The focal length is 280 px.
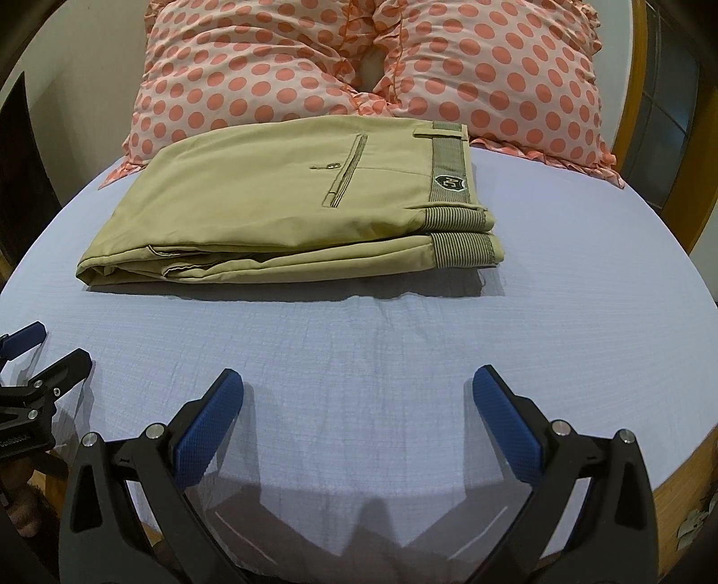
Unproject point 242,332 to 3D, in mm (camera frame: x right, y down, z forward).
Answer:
(-59, 20, 129)

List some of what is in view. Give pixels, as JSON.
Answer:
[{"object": "pants", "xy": [286, 210]}]

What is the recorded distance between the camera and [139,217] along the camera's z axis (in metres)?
0.17

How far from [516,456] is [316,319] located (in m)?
0.11

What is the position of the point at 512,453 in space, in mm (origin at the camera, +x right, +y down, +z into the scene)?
(49, 51, 67)

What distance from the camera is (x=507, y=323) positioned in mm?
131

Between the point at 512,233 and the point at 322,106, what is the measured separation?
1.019 feet

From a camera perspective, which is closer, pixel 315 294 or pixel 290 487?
pixel 290 487

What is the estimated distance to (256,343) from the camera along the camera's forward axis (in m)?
0.12

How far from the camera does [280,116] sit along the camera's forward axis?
32.2 centimetres

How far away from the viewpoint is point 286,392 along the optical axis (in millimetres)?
110

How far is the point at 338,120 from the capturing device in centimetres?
24.0

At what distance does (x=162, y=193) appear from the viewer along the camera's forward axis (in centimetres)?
19.0

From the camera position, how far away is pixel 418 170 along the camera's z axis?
7.99 inches

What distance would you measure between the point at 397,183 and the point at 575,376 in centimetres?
16.9

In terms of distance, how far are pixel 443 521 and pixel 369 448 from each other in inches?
1.70

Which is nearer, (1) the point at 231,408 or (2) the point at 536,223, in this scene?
(1) the point at 231,408

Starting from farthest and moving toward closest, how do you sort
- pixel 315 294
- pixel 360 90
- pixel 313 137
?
pixel 360 90
pixel 313 137
pixel 315 294
